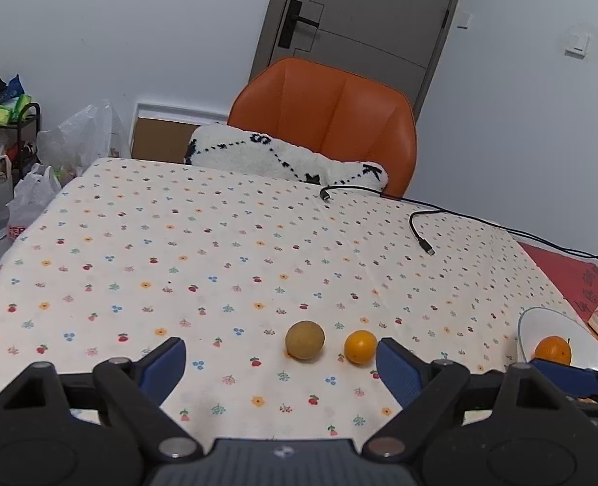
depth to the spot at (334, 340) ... 0.264 metres
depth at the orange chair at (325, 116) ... 0.897 metres
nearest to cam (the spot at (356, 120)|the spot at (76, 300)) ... the spot at (76, 300)
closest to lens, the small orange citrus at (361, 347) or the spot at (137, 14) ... the small orange citrus at (361, 347)
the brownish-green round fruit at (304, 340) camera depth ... 0.231 metres
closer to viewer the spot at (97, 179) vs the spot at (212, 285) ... the spot at (212, 285)
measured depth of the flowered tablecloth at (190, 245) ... 0.313 metres
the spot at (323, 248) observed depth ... 0.371 metres
